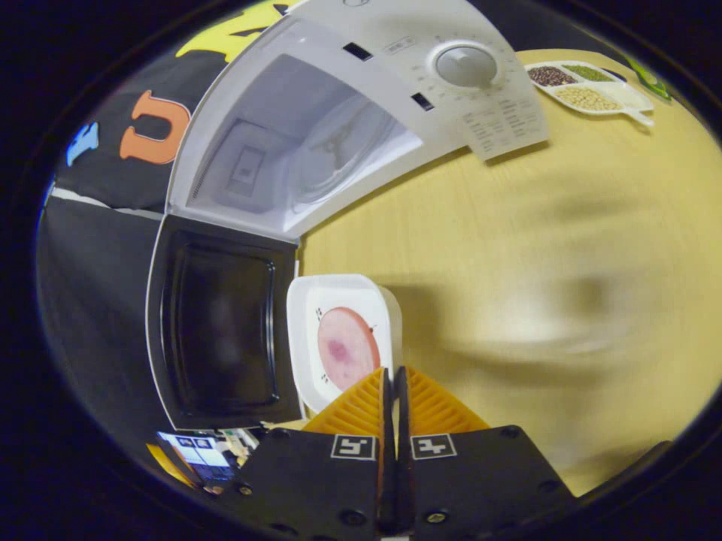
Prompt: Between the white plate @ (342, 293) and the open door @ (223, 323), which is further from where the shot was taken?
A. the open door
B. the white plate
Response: A

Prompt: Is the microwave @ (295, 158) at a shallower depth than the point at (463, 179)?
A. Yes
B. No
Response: B

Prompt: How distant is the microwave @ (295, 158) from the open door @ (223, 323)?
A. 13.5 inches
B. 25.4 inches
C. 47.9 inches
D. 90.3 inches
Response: A

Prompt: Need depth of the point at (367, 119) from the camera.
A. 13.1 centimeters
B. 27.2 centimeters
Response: B

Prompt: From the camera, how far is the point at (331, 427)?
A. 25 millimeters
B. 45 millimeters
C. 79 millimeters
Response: C

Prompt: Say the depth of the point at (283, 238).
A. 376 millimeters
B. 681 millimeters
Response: A

